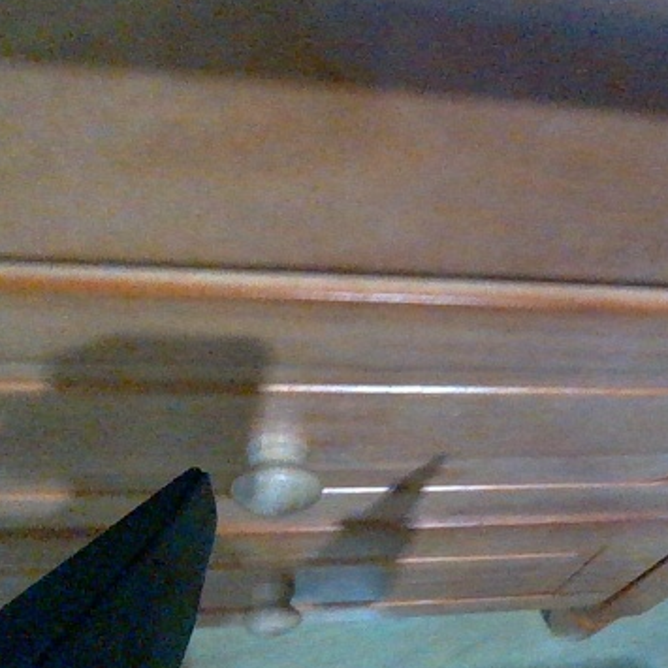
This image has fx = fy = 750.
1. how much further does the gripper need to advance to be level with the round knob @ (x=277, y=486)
7.9 centimetres
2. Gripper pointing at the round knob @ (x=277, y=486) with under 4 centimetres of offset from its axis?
No
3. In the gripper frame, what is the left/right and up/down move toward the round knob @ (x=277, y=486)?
5.4 centimetres left, 6.5 centimetres down
